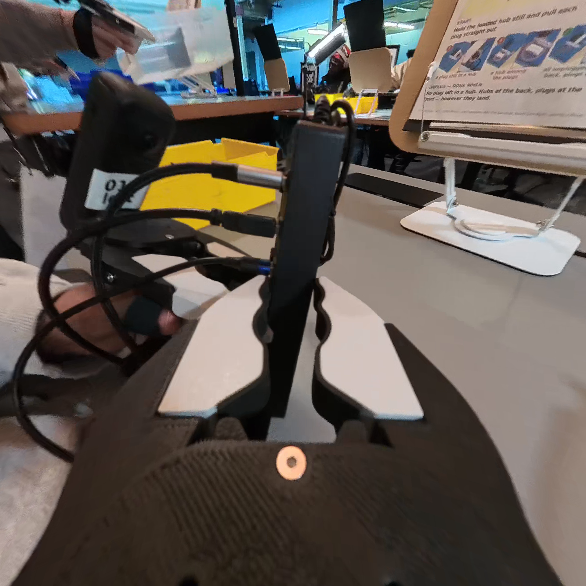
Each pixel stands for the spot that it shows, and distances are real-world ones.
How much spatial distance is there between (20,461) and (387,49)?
2.249 meters

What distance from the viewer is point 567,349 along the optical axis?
23.5cm

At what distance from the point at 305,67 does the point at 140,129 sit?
239.5 centimetres

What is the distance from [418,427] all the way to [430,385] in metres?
0.015

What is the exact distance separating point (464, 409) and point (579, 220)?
61.2cm

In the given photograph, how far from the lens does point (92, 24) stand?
1.597 ft

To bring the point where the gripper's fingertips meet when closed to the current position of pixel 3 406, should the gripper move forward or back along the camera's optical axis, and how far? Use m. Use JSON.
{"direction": "forward", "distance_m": 0.062}

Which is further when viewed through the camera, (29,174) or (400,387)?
(29,174)

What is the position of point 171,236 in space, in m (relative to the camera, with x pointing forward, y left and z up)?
(0.180, 0.089, 0.041)

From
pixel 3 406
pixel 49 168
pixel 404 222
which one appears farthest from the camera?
pixel 49 168

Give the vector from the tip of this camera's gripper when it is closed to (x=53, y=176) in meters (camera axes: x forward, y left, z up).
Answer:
(0.418, 0.548, 0.261)

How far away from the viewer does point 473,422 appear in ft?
0.206

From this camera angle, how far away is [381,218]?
470 millimetres

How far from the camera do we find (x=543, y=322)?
0.860 ft

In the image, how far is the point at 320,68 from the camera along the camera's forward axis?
11.172ft

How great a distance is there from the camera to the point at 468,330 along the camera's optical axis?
257 mm

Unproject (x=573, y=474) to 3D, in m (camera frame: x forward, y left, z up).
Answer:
(0.162, -0.185, -0.120)

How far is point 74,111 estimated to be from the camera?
1.696 feet

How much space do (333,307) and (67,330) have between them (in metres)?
0.162

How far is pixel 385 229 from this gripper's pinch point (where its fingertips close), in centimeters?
34.8

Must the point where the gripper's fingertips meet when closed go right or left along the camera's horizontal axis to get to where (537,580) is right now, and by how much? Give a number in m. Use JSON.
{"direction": "right", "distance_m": 0.040}

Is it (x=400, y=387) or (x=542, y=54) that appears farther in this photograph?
(x=542, y=54)

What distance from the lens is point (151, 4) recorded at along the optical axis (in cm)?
416.1

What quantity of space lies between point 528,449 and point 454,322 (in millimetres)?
122

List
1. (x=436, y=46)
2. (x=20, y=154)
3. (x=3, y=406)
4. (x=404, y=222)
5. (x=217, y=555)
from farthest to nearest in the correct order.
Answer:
(x=20, y=154)
(x=404, y=222)
(x=436, y=46)
(x=3, y=406)
(x=217, y=555)

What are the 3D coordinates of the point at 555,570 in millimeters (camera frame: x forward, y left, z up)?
(131, -140, -148)
